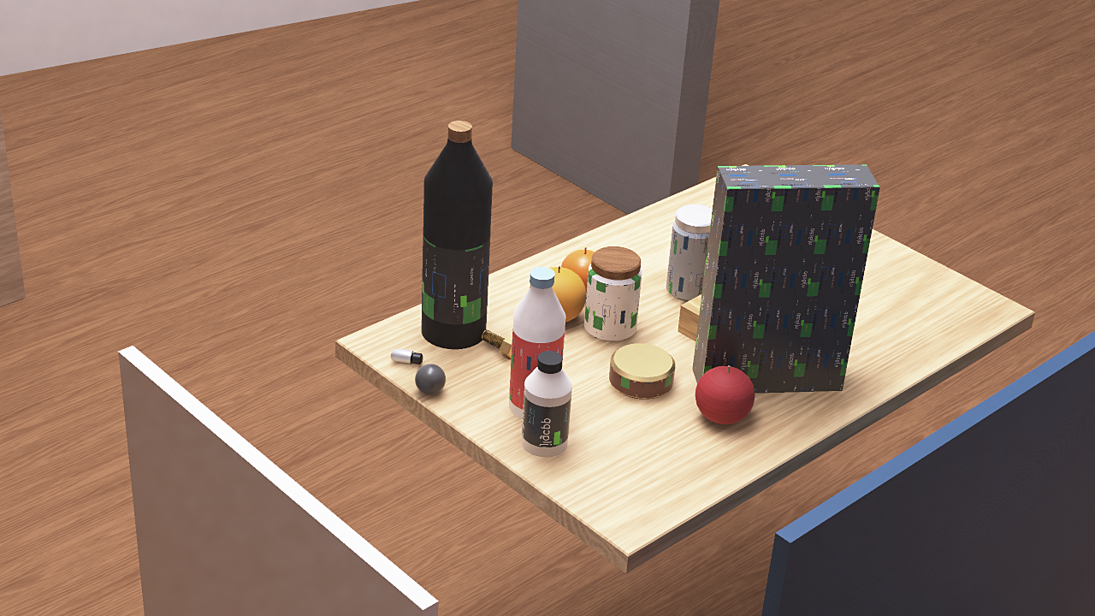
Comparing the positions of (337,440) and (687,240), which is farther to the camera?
(337,440)

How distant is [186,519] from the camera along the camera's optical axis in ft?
6.767

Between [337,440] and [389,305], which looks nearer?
[337,440]

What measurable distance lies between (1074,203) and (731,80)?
0.977 m

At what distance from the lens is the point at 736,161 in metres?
4.204

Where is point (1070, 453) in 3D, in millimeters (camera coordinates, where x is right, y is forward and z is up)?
(661, 2154, -184)

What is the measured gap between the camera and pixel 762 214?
2.079m

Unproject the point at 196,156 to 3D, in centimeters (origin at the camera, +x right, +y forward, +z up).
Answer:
(-83.9, 407.2, 36.3)

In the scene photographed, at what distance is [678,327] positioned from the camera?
2.339m

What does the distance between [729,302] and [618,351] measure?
174 millimetres

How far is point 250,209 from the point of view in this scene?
12.718 ft

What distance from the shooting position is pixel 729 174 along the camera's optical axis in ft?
6.838

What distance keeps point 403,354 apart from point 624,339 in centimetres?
30.6

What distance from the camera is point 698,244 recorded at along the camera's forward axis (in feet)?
7.714

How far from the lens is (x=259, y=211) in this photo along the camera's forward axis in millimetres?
3869

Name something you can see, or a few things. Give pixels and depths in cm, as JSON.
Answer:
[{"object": "bolt", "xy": [499, 343], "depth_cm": 226.7}]

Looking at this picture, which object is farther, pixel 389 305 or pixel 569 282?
pixel 389 305

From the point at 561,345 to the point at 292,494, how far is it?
429mm
